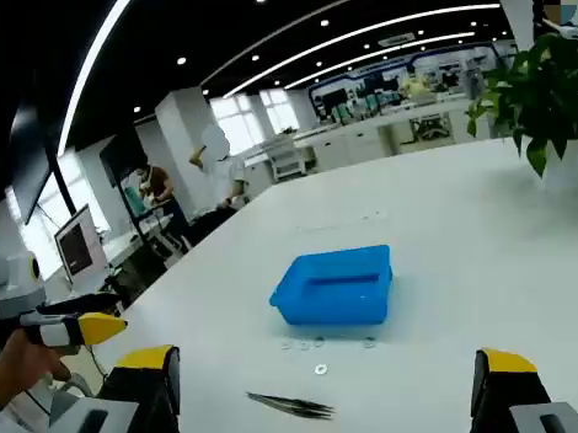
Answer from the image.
What's the distance from my viewpoint to point column 519, row 101? No need to be exact.
31 cm
Check if point column 530, row 212 is closer to camera than point column 258, row 271. (Y/N)
Y
For my depth test, please say which of point column 261, row 331 and point column 188, row 321 is the farther object.
point column 188, row 321
depth from camera for point column 502, row 75
No need to be exact.
34 cm
